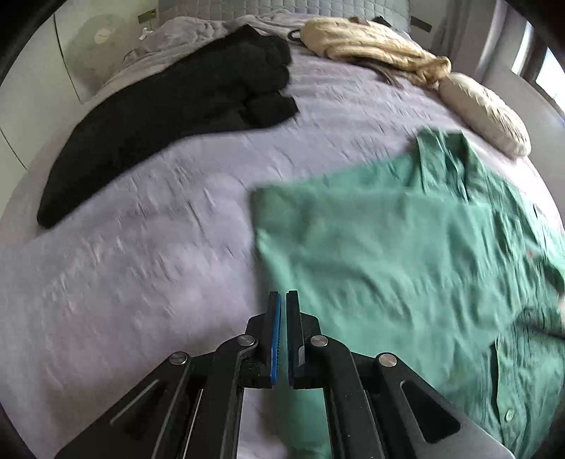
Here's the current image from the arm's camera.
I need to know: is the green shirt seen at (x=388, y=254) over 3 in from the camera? Yes.
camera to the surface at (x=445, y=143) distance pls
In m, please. ~0.236 m.
